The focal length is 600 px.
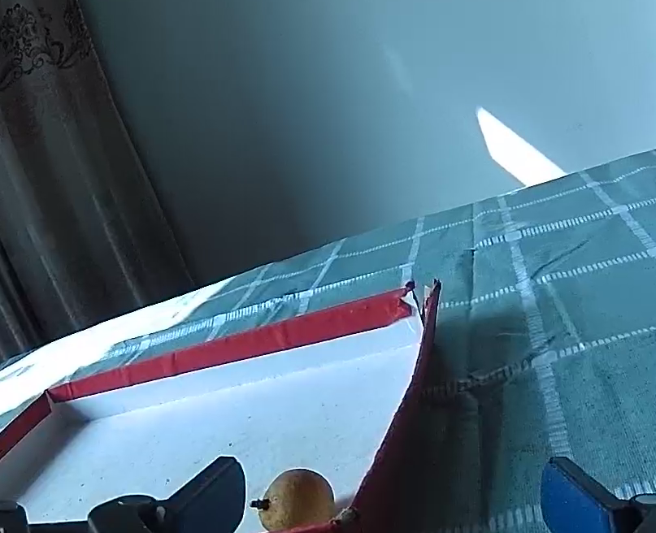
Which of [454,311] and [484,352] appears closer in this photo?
[484,352]

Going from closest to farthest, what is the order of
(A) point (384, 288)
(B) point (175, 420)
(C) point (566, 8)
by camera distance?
(B) point (175, 420)
(A) point (384, 288)
(C) point (566, 8)

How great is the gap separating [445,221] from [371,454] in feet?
1.235

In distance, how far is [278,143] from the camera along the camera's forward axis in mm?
1250

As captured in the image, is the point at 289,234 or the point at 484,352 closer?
the point at 484,352

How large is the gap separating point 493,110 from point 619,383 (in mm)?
871

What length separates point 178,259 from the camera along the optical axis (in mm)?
1465

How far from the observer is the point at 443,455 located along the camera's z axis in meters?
0.244

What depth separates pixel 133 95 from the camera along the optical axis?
137.7cm

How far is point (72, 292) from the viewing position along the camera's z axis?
3.862 ft

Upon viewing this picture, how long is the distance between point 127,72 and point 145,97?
0.086 metres

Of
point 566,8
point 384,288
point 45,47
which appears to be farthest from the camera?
point 45,47

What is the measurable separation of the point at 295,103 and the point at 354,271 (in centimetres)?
74.0

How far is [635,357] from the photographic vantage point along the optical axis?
24.7cm

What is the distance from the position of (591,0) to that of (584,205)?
58.7 centimetres

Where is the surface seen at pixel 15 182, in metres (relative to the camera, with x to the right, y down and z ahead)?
(-0.623, -0.176, 1.091)

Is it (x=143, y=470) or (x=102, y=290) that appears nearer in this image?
(x=143, y=470)

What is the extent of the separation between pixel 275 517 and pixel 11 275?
1085mm

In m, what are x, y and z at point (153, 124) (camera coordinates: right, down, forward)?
(-0.416, -0.339, 1.381)

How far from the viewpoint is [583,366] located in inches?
10.15

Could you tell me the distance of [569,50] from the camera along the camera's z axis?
92.2 cm

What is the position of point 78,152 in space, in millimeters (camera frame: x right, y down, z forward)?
(-569, -265, 1291)

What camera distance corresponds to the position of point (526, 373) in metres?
0.274
